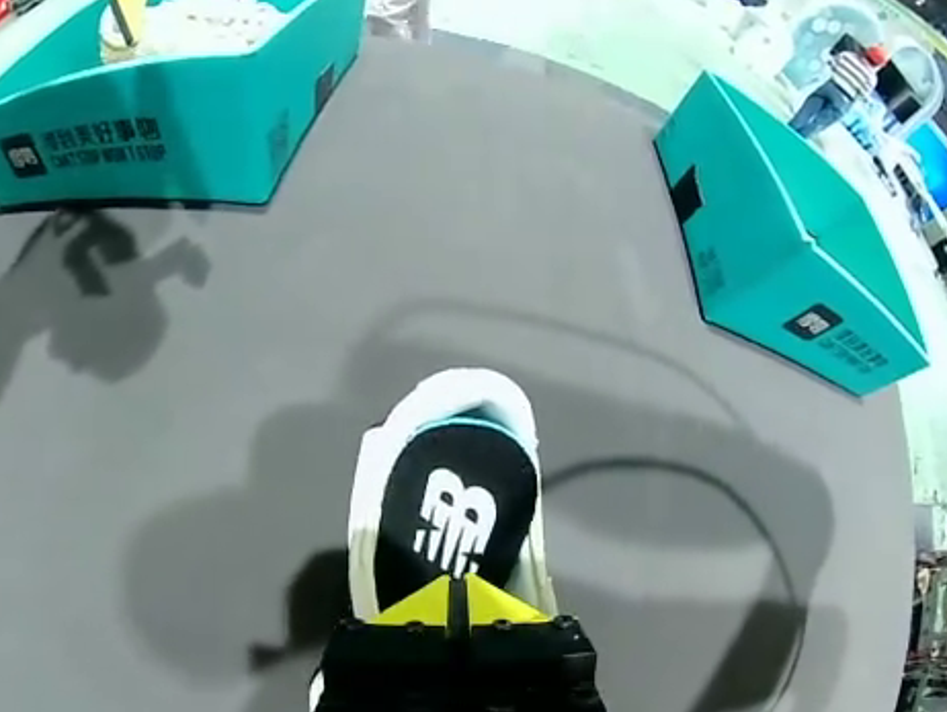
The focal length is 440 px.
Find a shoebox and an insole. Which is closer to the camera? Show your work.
Shoebox: at (792, 267), depth: about 26.1 cm
Insole: at (464, 487), depth: about 16.3 cm
Compare the depths: 16.3 < 26.1
Closer: insole
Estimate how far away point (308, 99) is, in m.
0.286
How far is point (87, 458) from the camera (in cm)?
20.9
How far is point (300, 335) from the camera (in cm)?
26.8
